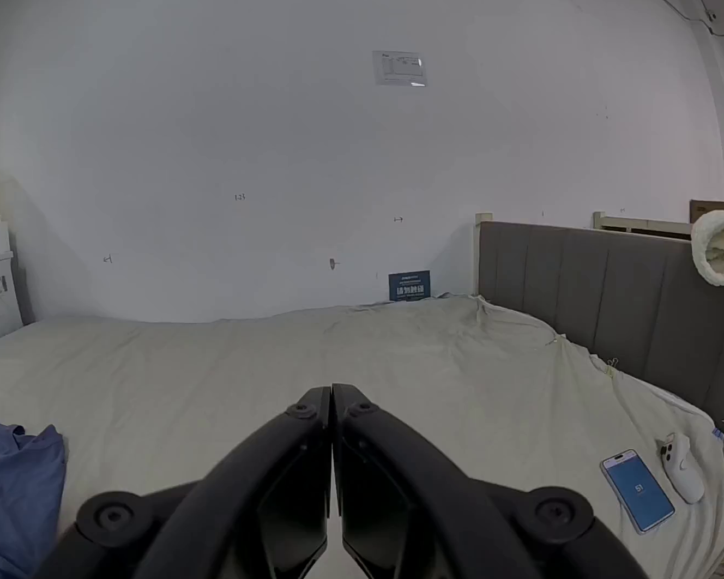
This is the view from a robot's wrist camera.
Point 210,219 lies at roughly 42.3 inches from the camera.
The depth of point 79,258 is 39.3 inches.
The distance from the camera to point 185,45 is 33.9 inches.
The estimated distance from point 185,45 to point 210,219 is 30.7 inches.
Point 489,365 lies at roughly 26.4 inches from the camera.
